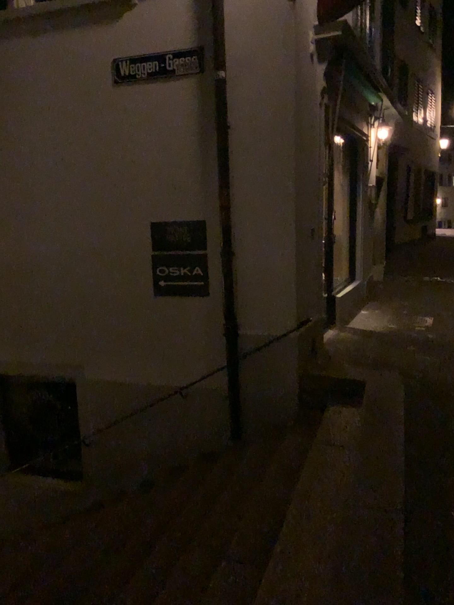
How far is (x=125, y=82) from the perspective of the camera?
14.8ft

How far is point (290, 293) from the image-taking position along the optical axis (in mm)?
4531

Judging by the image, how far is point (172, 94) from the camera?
4.39 metres

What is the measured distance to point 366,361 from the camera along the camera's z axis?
4762 mm

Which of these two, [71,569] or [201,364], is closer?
[71,569]

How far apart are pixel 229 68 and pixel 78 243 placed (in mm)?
2180

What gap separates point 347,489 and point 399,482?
0.30 metres

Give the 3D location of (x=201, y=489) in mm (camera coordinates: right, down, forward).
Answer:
(-203, 1573, 4070)

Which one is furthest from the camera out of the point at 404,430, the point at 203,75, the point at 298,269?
the point at 298,269

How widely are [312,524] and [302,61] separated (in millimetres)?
3648

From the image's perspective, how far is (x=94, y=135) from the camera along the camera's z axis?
15.4ft

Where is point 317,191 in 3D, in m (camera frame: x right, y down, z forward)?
(0.87, -1.00, 4.81)

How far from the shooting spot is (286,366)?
459 centimetres

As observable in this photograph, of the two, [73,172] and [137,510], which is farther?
[73,172]

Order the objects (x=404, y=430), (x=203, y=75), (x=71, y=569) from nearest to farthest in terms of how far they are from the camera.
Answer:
(x=404, y=430), (x=71, y=569), (x=203, y=75)

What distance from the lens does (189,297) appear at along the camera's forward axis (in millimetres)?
4688

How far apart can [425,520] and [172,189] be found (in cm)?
331

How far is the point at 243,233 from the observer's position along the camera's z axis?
174 inches

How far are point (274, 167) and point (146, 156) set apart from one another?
47.0 inches

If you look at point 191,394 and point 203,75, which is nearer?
point 203,75

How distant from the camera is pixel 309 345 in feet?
15.9

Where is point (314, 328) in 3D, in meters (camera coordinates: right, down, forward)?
(0.86, 0.32, 4.89)

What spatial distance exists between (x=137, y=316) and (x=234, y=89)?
89.0 inches
